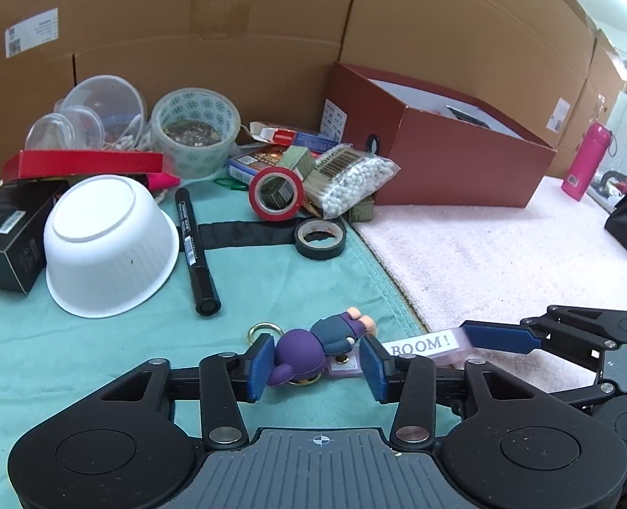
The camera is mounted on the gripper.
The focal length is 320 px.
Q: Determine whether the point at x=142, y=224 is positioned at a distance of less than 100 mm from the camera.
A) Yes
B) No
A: B) No
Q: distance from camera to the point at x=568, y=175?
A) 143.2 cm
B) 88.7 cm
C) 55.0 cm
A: C) 55.0 cm
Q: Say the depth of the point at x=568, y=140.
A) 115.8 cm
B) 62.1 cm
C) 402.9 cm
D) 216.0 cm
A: B) 62.1 cm
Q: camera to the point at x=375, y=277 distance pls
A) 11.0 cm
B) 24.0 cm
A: B) 24.0 cm
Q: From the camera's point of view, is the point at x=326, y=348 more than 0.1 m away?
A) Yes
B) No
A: A) Yes
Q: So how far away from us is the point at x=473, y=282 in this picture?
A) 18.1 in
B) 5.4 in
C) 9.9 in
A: C) 9.9 in
